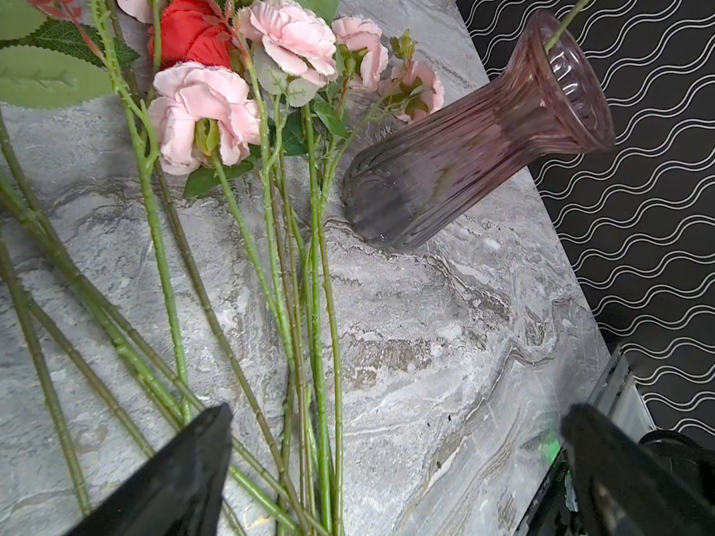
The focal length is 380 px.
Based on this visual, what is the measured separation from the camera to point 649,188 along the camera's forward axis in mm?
533

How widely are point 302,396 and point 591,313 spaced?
53.5 cm

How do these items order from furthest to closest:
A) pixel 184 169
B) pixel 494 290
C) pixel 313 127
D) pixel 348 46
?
pixel 494 290 > pixel 348 46 > pixel 313 127 > pixel 184 169

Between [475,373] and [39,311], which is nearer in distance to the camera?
[39,311]

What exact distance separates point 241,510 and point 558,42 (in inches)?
13.93

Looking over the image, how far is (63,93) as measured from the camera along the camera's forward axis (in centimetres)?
22.6

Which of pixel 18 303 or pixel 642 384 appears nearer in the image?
pixel 18 303

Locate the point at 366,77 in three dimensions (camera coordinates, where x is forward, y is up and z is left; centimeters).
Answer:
(37.9, 18.6, -1.1)

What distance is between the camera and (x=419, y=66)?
407 millimetres

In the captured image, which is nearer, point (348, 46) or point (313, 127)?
point (313, 127)

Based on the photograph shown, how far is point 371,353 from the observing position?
339mm

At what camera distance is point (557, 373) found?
19.65 inches

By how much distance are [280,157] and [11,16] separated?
0.524ft

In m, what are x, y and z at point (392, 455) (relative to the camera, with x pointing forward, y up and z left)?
(0.326, -0.140, -0.031)

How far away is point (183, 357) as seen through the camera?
248 millimetres

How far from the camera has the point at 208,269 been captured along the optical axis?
0.925 ft

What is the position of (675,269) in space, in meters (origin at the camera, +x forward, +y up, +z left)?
(0.534, -0.004, -0.491)

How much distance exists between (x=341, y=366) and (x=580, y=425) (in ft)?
0.793

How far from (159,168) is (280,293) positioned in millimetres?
114

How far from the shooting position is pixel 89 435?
0.749 feet

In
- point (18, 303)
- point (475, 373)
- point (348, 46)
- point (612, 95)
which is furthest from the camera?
point (612, 95)

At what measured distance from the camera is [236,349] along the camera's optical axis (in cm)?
27.9

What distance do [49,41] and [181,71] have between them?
2.69 inches
